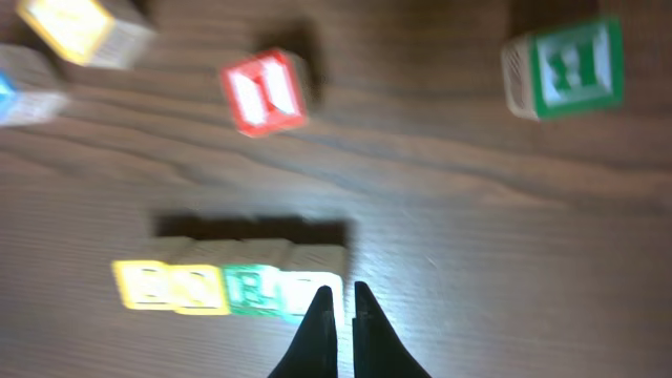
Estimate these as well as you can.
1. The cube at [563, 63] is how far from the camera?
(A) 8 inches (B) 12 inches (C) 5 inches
C
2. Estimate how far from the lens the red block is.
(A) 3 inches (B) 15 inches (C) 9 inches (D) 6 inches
D
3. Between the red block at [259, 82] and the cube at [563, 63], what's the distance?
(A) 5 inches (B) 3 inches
A
